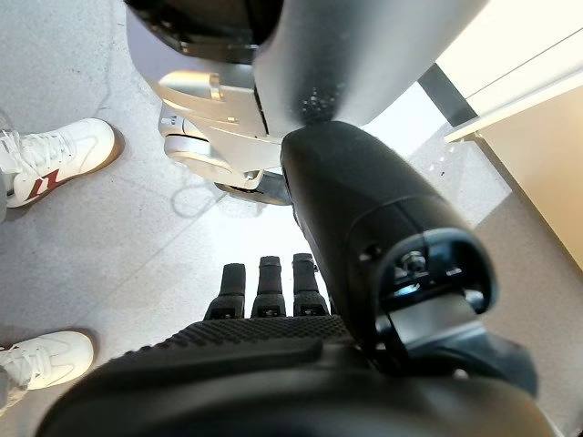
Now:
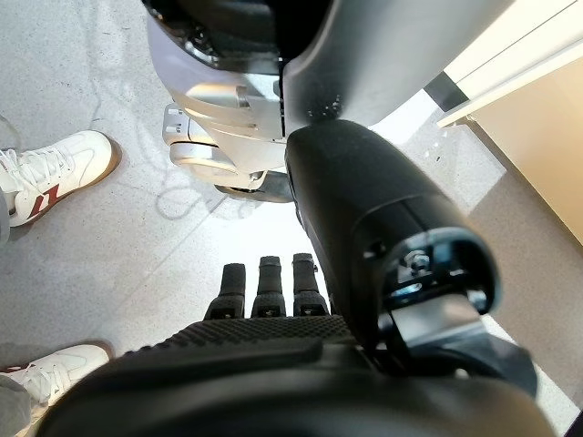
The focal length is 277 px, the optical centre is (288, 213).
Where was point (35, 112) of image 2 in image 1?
[44, 96]
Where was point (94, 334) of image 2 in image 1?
[80, 321]
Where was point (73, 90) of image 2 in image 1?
[83, 77]
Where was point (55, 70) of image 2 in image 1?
[67, 57]
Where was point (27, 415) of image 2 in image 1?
[4, 397]
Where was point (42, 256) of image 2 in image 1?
[37, 239]
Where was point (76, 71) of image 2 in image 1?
[88, 59]
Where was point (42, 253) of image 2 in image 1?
[37, 236]
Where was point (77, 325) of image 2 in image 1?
[65, 311]
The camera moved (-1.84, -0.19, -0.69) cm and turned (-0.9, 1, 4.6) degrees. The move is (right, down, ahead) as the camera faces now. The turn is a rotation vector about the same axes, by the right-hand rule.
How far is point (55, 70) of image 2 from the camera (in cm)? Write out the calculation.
Match in image 1: (67, 57)
Lens distortion: small
Without the rotation = (67, 57) rotated by (0.9, -1, -4.6) degrees = (45, 68)
Disparity in x = 45 - 55 = -10 px
Pixels from centre = 45 - 288 = -243 px
Depth = (focal length · move right - pixels from centre · move ahead) / disparity = (277 · (-1.84) - (-243) · (-0.69)) / (-10) = (-509.68 - 167.67) / (-10) = -677.35 / (-10) = 67.7 cm
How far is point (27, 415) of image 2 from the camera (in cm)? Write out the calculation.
Match in image 1: (4, 397)
Lens distortion: too large to triangulate
Estimated depth ≈ 45.9 cm
